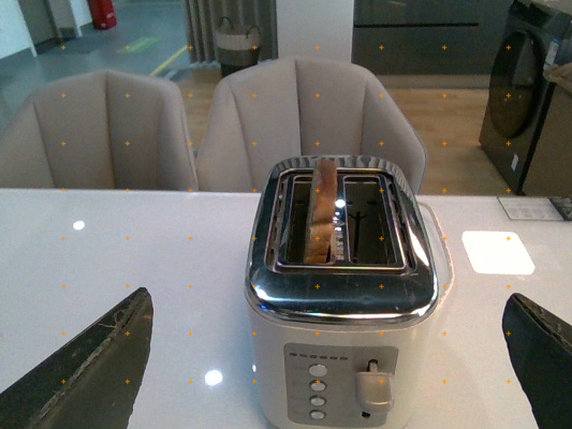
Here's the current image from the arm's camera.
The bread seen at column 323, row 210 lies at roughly 14 in from the camera.
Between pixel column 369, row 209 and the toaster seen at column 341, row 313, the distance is 8 in.
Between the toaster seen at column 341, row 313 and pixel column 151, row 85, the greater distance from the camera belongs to pixel column 151, row 85.
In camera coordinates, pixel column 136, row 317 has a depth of 4 in.
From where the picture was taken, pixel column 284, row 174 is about 18 in away.
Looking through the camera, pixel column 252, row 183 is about 37 in away.
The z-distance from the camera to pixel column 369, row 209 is 19 in.
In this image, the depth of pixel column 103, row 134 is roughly 37 in.
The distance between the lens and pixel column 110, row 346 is 3 in.
